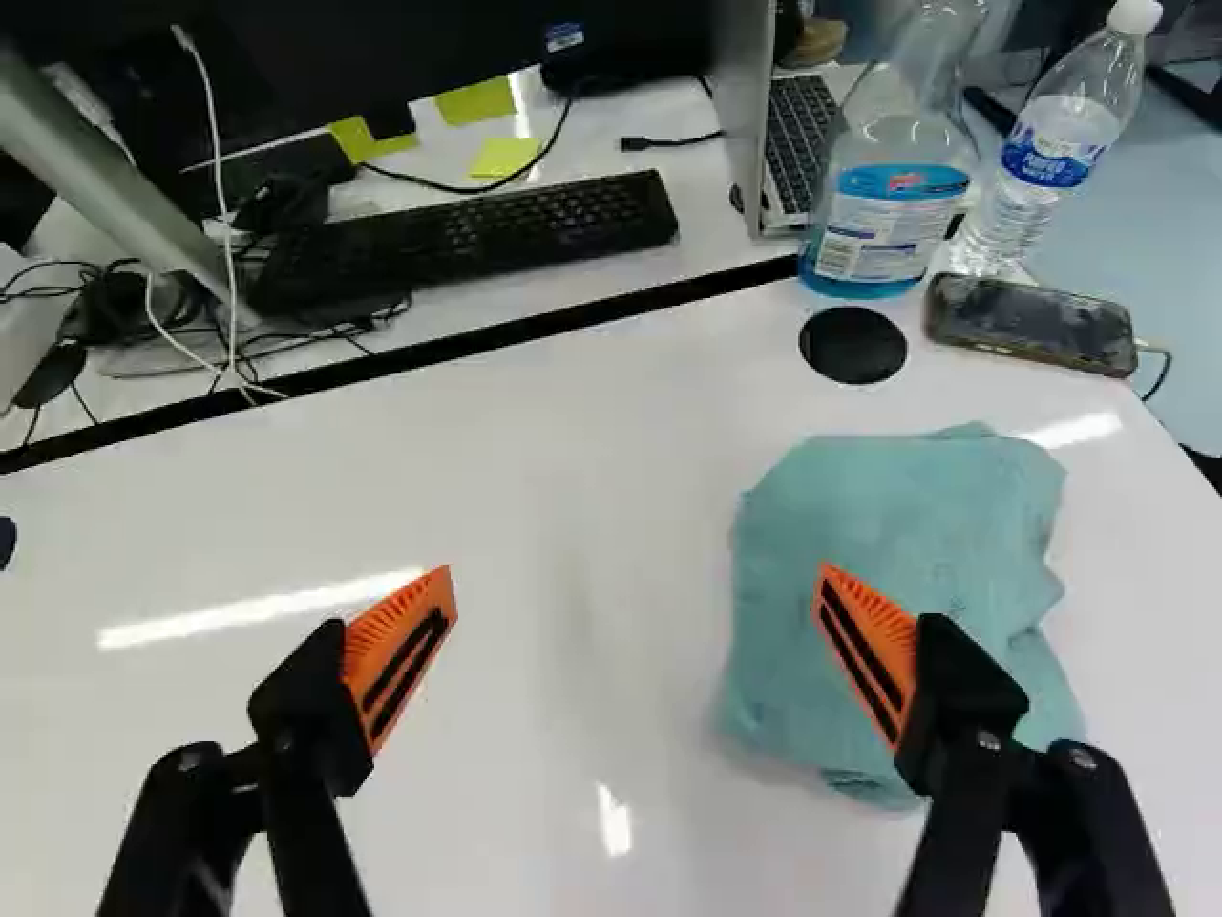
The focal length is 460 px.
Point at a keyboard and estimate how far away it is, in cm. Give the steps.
Location: (478, 232)
Edges: (258, 278), (669, 202)
Size in pixels = √((669 - 258)² + (278 - 202)²) = 418 px
True size ≈ 43.4 cm
Depth = focal length · true size / size in pixels = 460 · 43.4 / 418 = 47.8 cm
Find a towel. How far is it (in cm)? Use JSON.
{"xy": [925, 547], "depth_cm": 27.6}
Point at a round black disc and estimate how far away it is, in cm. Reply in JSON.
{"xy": [852, 344], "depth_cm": 40.3}
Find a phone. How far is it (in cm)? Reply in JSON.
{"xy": [1030, 325], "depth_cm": 38.2}
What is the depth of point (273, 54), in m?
0.344
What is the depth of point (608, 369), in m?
0.418
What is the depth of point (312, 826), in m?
0.088
